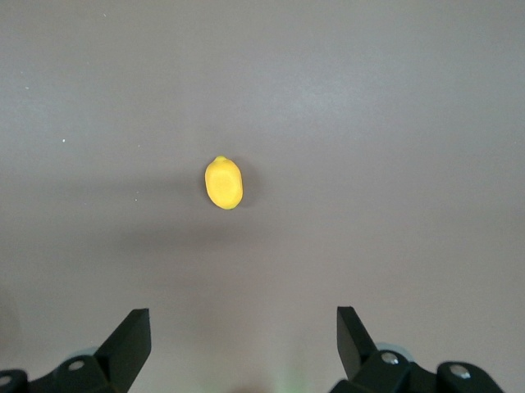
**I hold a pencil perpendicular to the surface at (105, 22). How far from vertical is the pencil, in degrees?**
0

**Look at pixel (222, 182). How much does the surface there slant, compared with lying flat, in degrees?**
3

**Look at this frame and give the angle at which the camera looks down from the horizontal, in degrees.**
79

